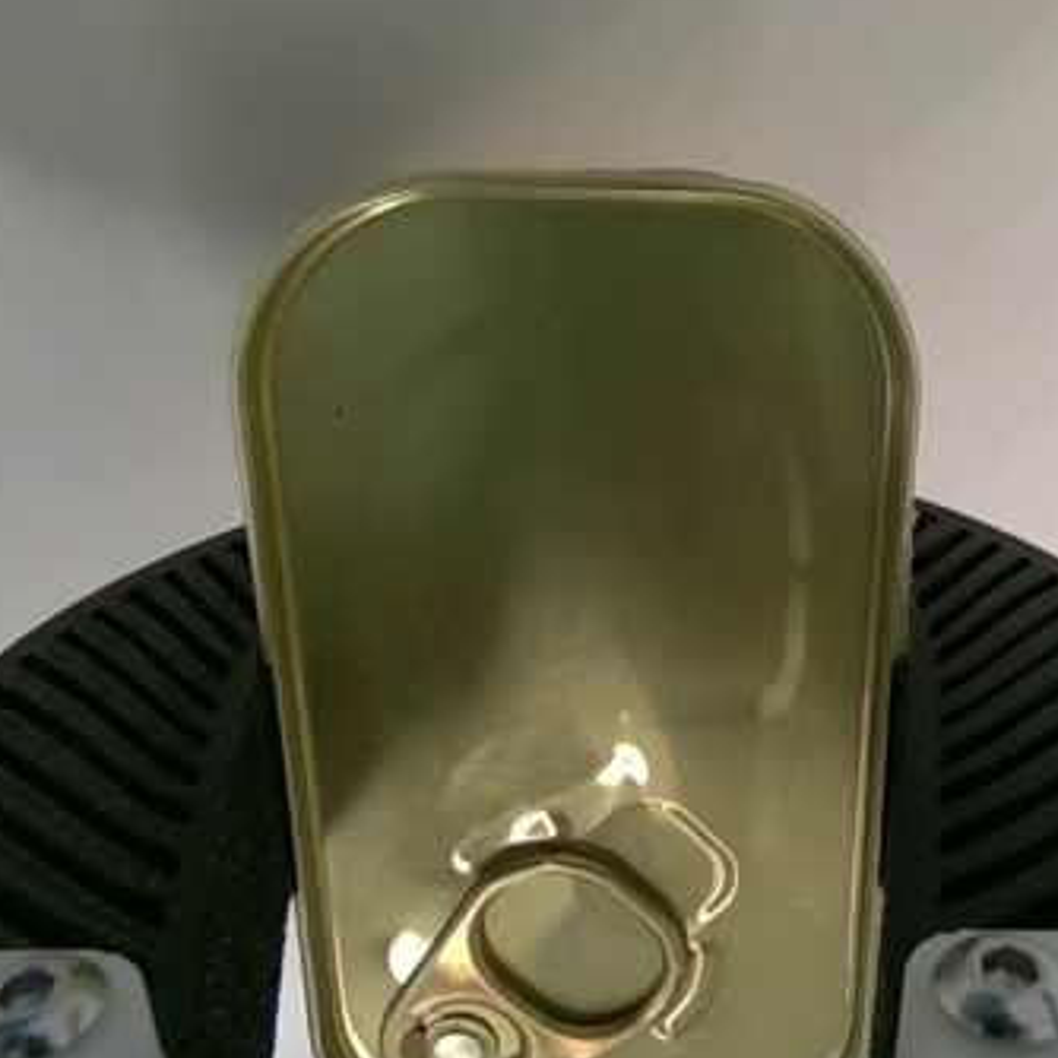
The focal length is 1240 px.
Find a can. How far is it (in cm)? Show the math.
Position in the image: (578, 422)
Edges: (274, 673), (888, 673)
Size in pixels = 888 - 274 = 614 px
Actual size ≈ 5.3 cm
Depth = focal length · actual size / size in pixels = 1240 · 5.3 / 614 = 10.7 cm
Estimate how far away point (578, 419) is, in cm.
10.2
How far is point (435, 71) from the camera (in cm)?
13.9
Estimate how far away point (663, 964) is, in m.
0.116
